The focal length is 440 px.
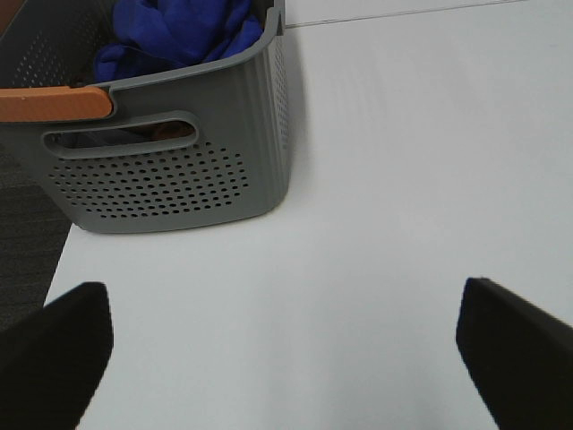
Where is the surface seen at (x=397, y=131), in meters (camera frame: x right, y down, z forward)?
(0.130, -0.074, 0.513)

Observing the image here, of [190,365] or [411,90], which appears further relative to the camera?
[411,90]

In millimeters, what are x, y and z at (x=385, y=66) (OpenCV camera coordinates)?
(135, -173, 595)

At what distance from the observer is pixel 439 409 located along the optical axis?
0.323m

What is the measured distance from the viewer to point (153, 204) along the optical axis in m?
0.413

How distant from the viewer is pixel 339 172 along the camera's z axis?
48.3 centimetres

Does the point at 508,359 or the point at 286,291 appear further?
the point at 286,291

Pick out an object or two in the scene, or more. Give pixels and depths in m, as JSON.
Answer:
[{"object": "royal-blue towel", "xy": [175, 31], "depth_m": 0.503}, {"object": "grey perforated basket", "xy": [179, 180], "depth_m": 0.389}]

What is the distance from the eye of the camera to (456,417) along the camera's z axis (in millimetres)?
319

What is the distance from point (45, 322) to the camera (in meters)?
0.093

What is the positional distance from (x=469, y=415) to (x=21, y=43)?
52.1 centimetres

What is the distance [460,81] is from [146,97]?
40.9 centimetres

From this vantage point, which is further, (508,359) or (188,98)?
(188,98)

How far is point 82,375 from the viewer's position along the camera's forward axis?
4.11 inches

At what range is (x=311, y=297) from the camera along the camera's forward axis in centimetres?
39.1

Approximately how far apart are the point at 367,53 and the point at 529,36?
0.215 metres

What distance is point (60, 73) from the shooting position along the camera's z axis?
1.665ft

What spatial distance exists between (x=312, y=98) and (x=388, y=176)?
6.36 inches
